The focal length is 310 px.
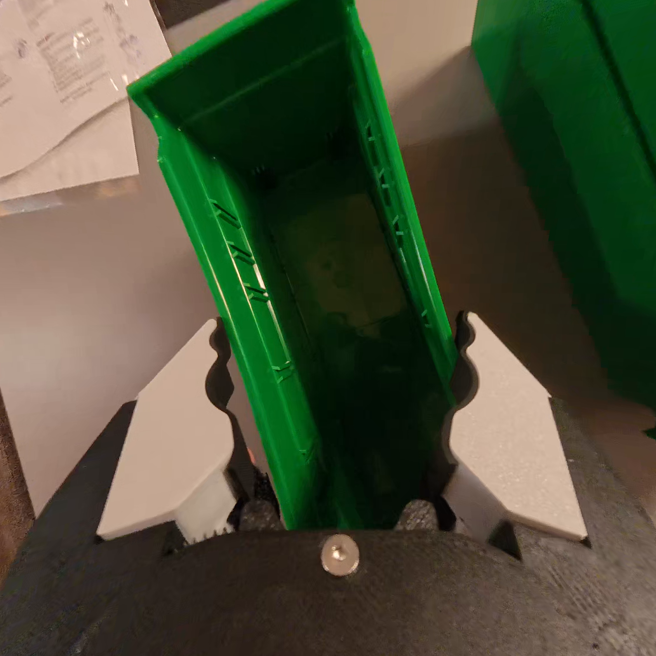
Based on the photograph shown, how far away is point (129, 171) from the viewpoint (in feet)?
0.928

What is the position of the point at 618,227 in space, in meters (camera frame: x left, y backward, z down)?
(-0.141, -0.149, -0.048)

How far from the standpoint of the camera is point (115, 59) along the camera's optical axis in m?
0.281

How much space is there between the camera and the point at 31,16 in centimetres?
29.5

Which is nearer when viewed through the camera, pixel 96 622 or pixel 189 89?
pixel 96 622

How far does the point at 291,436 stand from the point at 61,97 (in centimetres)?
35.6

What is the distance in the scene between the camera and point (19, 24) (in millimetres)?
298

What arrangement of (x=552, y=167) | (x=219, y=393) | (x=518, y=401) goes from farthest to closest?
(x=552, y=167), (x=219, y=393), (x=518, y=401)

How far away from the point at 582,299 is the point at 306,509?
21.7 centimetres

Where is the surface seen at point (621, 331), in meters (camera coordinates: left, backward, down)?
(-0.170, -0.175, 0.003)

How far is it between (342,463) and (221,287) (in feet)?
0.451

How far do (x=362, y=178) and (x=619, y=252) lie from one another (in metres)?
0.157

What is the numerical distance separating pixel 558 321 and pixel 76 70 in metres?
0.440

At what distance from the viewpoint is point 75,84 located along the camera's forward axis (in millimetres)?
288

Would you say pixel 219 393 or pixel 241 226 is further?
pixel 241 226

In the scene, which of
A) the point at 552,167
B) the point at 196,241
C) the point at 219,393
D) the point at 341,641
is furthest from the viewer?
the point at 552,167

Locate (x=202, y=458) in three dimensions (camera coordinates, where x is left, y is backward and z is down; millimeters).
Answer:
(28, -69, 30)

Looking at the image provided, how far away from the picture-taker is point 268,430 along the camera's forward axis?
0.140 m

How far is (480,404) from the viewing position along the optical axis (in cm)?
8.1

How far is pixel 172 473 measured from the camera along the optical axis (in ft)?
0.218

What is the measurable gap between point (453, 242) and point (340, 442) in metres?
0.167

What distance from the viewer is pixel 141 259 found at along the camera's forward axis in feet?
0.929
